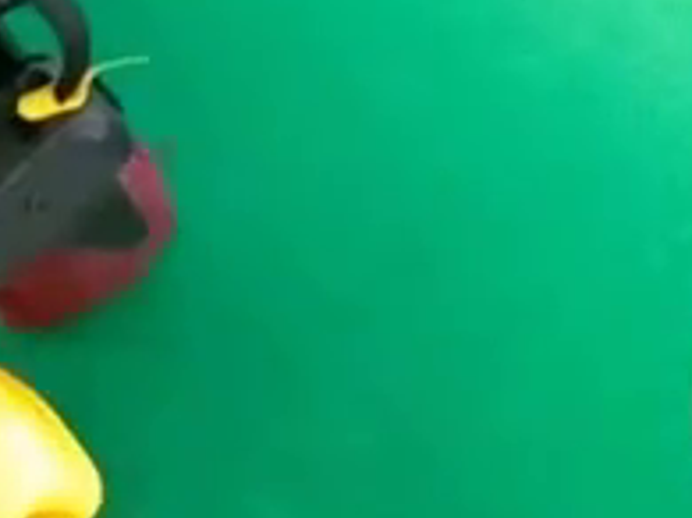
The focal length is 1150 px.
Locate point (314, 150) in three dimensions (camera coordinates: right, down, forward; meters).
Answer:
(-0.014, -0.043, 0.457)

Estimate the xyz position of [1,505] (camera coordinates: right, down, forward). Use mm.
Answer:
(-100, 71, 330)

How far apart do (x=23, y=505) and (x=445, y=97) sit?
0.766 ft

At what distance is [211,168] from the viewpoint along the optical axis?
452 mm

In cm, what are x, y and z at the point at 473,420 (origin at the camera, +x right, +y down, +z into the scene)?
(4.3, 5.5, 41.1)

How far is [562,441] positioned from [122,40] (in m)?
0.238

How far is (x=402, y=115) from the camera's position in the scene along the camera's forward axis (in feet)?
1.522

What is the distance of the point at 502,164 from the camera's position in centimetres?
45.5

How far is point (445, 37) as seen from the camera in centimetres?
48.0

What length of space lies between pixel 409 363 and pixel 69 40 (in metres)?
0.193

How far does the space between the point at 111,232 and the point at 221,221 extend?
8.2 cm

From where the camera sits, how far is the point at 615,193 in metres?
0.450

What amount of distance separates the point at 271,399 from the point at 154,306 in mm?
56

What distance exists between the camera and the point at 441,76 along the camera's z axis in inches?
18.60

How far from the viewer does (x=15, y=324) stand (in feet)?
1.365

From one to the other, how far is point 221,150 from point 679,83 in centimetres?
18.4

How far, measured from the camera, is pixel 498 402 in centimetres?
41.4

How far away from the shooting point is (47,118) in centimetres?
28.8
